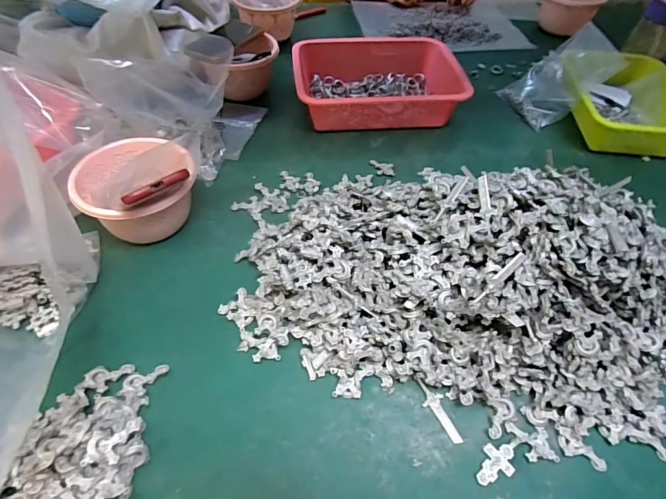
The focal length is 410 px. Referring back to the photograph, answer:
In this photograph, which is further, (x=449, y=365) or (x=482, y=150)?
(x=482, y=150)

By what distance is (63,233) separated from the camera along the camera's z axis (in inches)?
17.40

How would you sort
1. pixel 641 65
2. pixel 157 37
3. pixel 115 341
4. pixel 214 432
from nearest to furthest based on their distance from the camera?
pixel 214 432 < pixel 115 341 < pixel 157 37 < pixel 641 65

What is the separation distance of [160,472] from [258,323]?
0.169m

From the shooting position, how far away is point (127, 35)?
67.5 cm

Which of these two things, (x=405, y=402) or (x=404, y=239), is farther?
(x=404, y=239)

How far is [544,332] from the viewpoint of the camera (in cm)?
43.8

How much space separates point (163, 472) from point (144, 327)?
0.523 ft

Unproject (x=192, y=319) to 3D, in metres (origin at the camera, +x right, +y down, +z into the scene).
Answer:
(-0.167, 0.083, 0.486)

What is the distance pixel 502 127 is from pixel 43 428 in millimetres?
832

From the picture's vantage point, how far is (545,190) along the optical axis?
458 millimetres

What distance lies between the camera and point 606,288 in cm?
44.8

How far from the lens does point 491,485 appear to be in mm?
380

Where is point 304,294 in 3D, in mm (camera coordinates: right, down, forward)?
(-33, 52, 468)

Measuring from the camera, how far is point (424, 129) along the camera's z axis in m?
0.756

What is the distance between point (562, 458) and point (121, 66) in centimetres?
62.3

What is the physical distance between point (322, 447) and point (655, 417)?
1.081 ft

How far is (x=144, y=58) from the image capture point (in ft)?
2.304

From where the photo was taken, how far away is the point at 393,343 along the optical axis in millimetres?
444

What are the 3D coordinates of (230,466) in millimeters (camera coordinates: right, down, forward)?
(-97, 208, 392)

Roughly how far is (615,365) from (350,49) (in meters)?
0.740

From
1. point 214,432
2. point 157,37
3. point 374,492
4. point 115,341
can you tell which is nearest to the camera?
point 374,492
